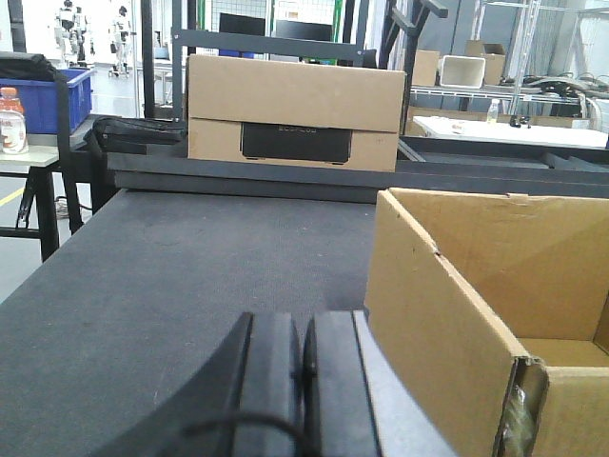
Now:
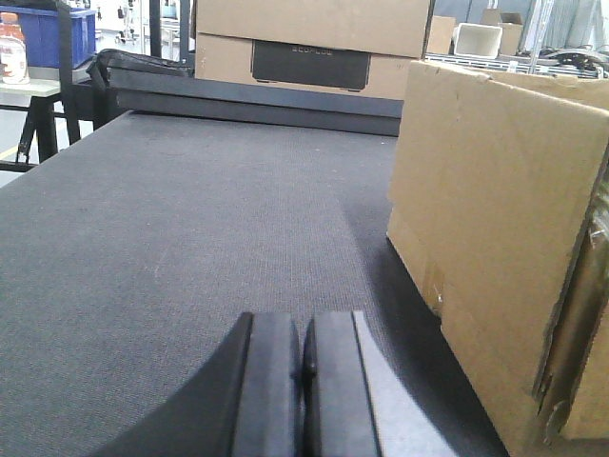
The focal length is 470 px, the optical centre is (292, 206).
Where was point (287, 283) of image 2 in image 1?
hidden
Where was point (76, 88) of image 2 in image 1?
[74, 155]
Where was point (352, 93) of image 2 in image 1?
[336, 166]
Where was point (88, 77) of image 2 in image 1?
[85, 143]
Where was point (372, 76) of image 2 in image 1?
[354, 150]
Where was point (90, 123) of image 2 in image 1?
[88, 185]
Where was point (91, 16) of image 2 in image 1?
[87, 79]
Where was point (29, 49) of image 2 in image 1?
[28, 118]
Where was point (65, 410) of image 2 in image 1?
out of view
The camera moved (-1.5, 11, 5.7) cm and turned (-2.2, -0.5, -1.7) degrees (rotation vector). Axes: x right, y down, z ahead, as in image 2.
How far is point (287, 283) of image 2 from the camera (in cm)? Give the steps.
In image 1: hidden, so can't triangulate
Estimated depth ≈ 42.3 cm
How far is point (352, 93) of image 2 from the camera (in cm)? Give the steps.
In image 1: (336, 166)
Lens distortion: small
Without the rotation = (336, 166) rotated by (2.2, 0.5, 1.7) degrees = (342, 149)
Parallax in y = 149 - 93 = 56 px
Pixels from centre = 149 - 206 = -57 px
Depth = (focal length * move down - pixels from centre * move ahead) / parallax = (470 * 11 - (-57) * 5.7) / 56 = (5170 - (-324.9)) / 56 = 5494.9 / 56 = 98.1 cm
